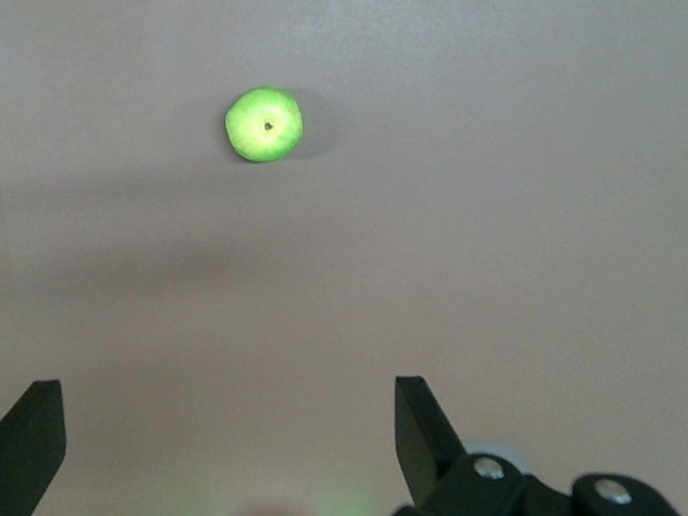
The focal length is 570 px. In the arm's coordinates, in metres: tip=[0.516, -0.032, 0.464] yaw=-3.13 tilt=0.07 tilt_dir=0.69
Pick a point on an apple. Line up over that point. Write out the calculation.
Apple: pixel (265, 117)
Spot straight below the gripper: (276, 169)
Offset right in the image: about -0.008 m
Offset up in the image: about 0.061 m
Image right, in the arm's axes = (cos(yaw), sin(yaw)) = (cos(-3.13), sin(-3.13)) = (-1.000, -0.012)
Image up, in the arm's axes = (-sin(yaw), cos(yaw)) = (0.012, -1.000)
Move = offset right * image right + offset up * image up = -0.008 * (-1.000, -0.012) + 0.061 * (0.012, -1.000) = (0.009, -0.061) m
Goal = tip + move = (0.516, -0.032) + (0.009, -0.061) = (0.525, -0.093) m
Distance to move = sqrt(0.009^2 + (-0.061)^2) = 0.062 m
Lined up to begin with (within 0.02 m)? 0.062 >= 0.02, so no
